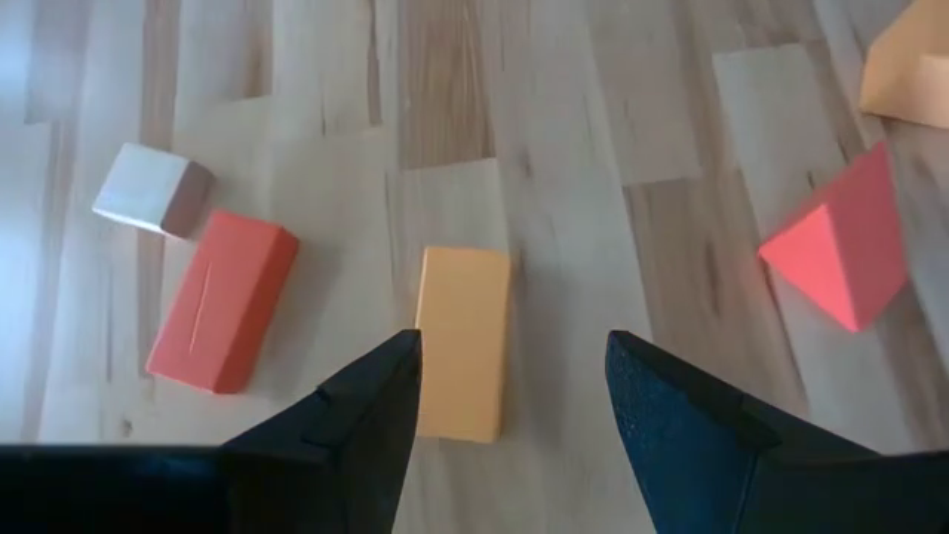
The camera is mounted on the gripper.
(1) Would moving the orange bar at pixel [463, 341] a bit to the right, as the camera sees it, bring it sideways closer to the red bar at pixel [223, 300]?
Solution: no
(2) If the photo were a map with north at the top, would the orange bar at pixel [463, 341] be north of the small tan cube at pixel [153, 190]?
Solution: no
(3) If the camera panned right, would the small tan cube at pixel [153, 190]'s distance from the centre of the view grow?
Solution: yes
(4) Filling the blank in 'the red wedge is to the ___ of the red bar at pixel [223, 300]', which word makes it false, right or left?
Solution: left
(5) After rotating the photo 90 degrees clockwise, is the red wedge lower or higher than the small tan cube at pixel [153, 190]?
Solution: lower
